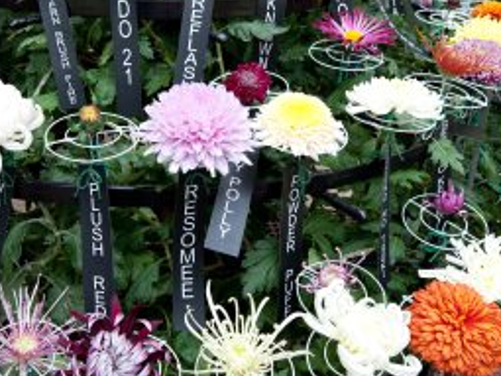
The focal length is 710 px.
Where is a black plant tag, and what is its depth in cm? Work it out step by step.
Location: (291, 237)
Opposite edges: (285, 317), (295, 160)
Size in pixels = sqrt((295 - 285)^2 + (317 - 160)^2) = 157 px
True size: about 17.0 cm
Distance from the camera = focal length * true size / size in pixels = 710 * 17.0 / 157 = 76.9 cm
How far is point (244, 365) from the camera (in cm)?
69.6
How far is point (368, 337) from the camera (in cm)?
66.5
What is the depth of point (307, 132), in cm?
71.6
